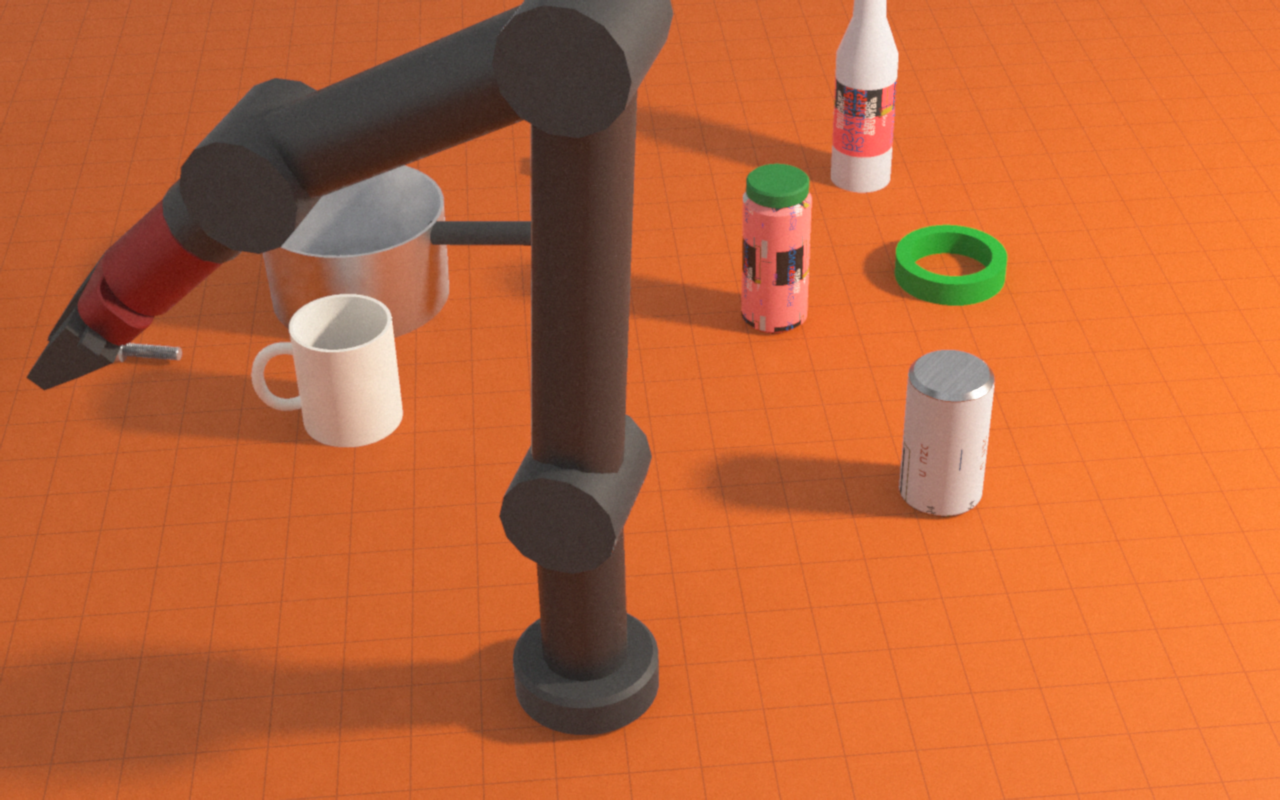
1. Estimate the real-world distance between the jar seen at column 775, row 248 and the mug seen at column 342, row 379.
0.39 meters
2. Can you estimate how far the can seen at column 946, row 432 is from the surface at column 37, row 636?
0.70 meters
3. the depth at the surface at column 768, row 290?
1.70 meters
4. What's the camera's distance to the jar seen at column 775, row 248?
1.68 meters
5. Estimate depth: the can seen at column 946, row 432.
1.47 meters
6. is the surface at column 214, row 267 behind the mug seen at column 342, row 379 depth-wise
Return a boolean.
false
